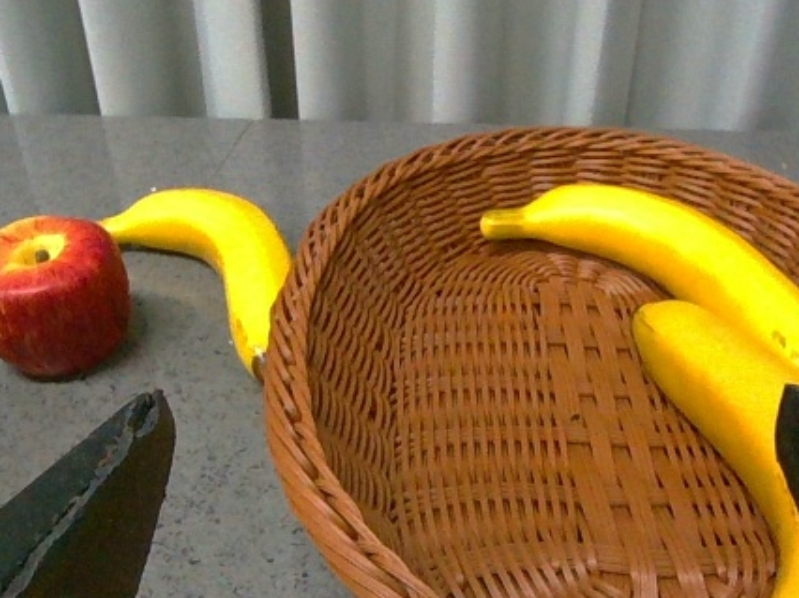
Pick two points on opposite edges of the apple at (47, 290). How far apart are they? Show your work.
Real span: about 7.8 cm
Opposite edges: (31, 218), (66, 376)
Apparent span = sqrt((66 - 31)^2 + (376 - 218)^2) = 162 px
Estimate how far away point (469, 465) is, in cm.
28.5
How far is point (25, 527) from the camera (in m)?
0.071
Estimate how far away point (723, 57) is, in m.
0.618
